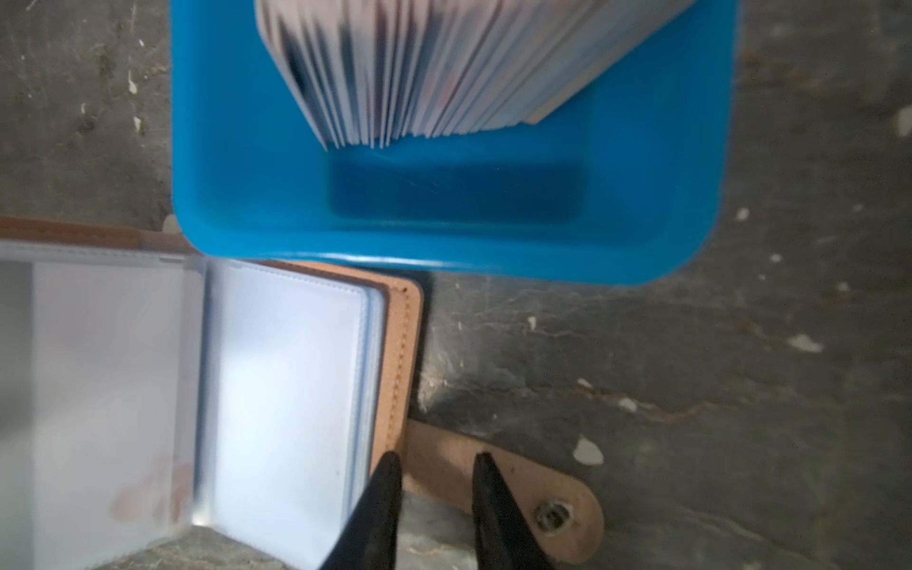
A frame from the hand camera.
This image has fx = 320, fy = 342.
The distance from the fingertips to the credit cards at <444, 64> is 3.7in.
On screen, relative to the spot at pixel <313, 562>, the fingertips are higher.
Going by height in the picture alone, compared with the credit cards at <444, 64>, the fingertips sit lower.
